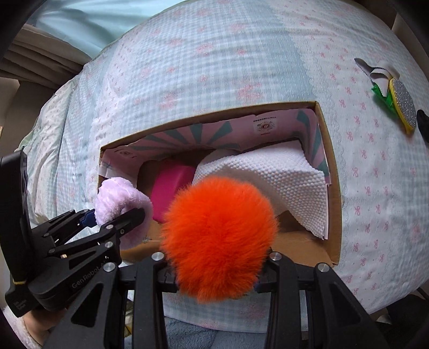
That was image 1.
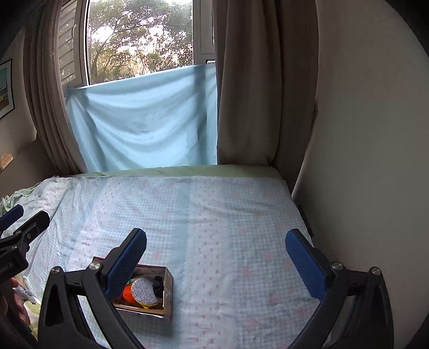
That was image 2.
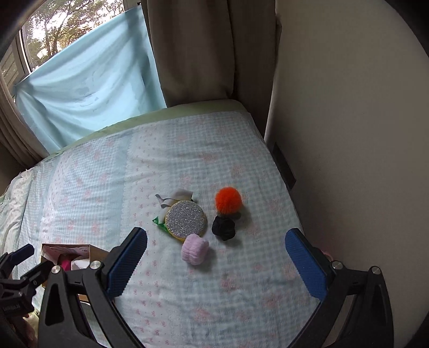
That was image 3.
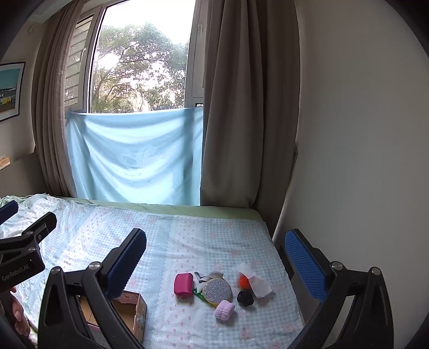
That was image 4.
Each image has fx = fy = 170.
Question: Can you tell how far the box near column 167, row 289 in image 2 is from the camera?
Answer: Roughly 41.6 cm from the viewpoint.

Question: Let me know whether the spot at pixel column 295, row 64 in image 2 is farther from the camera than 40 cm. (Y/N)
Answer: Y

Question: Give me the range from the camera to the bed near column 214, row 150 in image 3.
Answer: Close to 55.5 cm.

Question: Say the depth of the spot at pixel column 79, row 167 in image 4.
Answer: 107.9 cm.

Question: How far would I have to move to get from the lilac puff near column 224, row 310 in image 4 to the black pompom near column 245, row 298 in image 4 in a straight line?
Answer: Straight line: 9.0 cm.

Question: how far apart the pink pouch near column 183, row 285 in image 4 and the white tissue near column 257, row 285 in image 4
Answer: They're about 26.1 cm apart.

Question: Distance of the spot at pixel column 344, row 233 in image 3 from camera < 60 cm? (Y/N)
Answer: Y

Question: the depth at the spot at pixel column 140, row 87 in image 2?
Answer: Its depth is about 84.9 cm.

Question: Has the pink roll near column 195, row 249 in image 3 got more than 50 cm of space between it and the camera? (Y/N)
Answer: N

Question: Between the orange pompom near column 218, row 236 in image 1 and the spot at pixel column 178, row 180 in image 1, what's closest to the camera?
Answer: The orange pompom near column 218, row 236 in image 1 is closer.

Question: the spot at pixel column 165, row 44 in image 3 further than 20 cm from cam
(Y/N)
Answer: Y

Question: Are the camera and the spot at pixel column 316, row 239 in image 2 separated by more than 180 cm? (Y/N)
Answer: N

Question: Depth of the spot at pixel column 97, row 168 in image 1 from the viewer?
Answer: Close to 36.2 cm.

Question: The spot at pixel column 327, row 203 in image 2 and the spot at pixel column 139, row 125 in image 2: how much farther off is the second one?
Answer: About 33.0 cm.

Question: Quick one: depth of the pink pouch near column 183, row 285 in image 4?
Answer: Around 50.3 cm.

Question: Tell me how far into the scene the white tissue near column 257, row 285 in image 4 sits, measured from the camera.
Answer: It's about 49.3 cm away.

